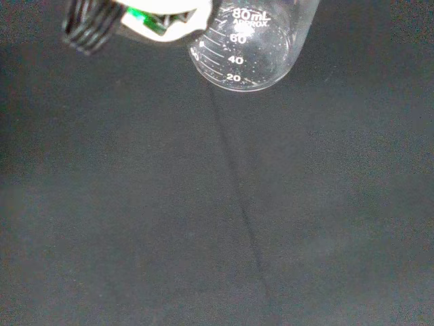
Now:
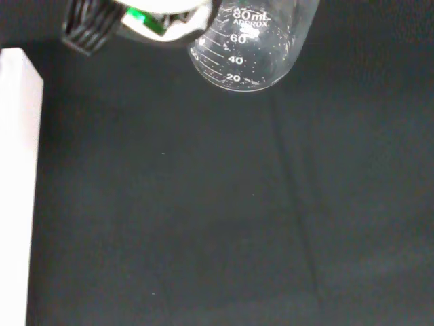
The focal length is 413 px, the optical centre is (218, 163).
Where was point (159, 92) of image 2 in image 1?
[96, 93]
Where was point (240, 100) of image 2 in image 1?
[179, 96]
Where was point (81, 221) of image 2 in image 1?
[23, 227]
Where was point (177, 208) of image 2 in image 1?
[120, 207]
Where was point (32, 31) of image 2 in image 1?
out of view
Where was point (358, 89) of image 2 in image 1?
[293, 79]
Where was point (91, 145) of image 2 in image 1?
[30, 151]
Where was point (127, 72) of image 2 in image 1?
[63, 75]
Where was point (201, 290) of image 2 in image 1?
[149, 286]
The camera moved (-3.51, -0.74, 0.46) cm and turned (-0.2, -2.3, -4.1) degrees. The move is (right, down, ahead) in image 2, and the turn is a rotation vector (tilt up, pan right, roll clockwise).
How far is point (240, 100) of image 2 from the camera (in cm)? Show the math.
In image 1: (179, 96)
Lens distortion: small
Corrected for the turn = (179, 96) rotated by (0.2, 2.3, 4.1) degrees = (201, 93)
Parallax in x = 201 − 240 = -39 px
Pixels from centre = 201 − 218 = -17 px
Depth = (focal length × move right − pixels from centre × move ahead) / parallax = (413 × (-3.51) − (-17) × 0.46) / (-39) = (-1449.63 − (-7.82)) / (-39) = -1441.81 / (-39) = 37.0 cm
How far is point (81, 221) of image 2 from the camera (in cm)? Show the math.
In image 1: (23, 227)
Lens distortion: small
Corrected for the turn = (23, 227) rotated by (0.2, 2.3, 4.1) degrees = (39, 211)
Parallax in x = 39 − 81 = -42 px
Pixels from centre = 39 − 218 = -179 px
Depth = (focal length × move right − pixels from centre × move ahead) / parallax = (413 × (-3.51) − (-179) × 0.46) / (-42) = (-1449.63 − (-82.34)) / (-42) = -1367.29 / (-42) = 32.6 cm
